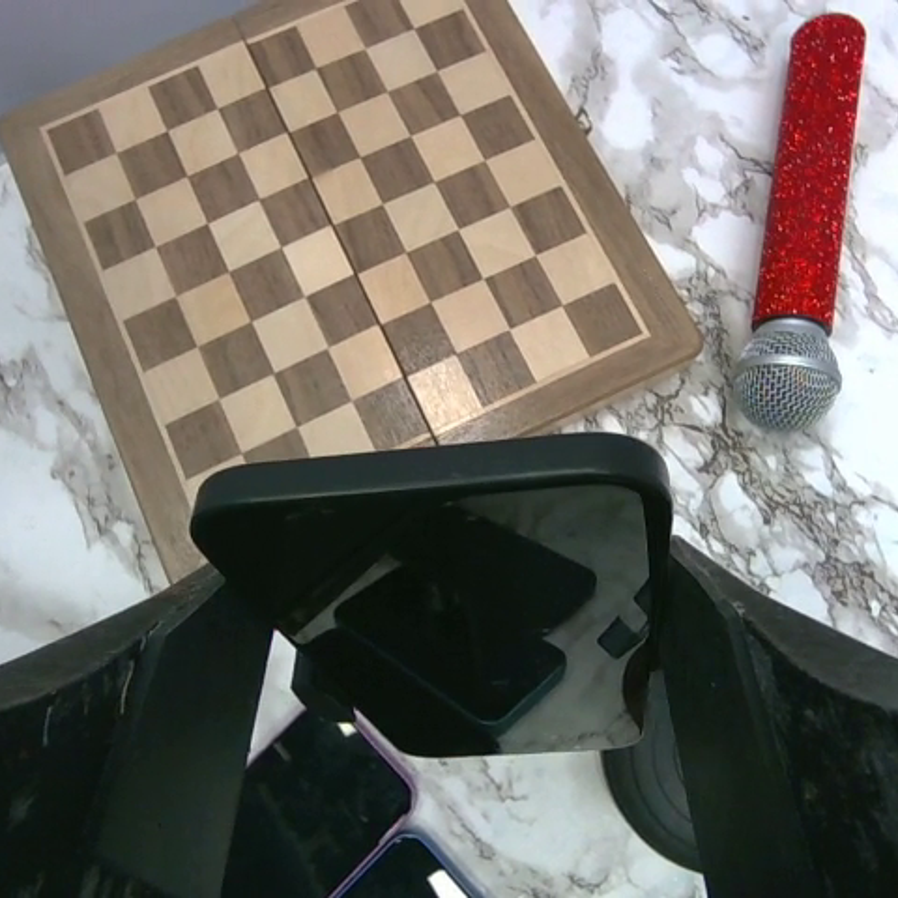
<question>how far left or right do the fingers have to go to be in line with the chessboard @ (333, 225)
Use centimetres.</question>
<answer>7.6 to the left</answer>
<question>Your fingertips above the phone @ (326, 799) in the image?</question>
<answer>yes</answer>
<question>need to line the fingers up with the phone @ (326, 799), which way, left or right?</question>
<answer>left</answer>
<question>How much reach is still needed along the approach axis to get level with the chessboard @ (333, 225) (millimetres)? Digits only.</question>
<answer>258</answer>
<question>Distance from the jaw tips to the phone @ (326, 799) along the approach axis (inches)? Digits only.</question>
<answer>0.6</answer>
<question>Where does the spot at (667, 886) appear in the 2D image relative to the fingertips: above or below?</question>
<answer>below</answer>
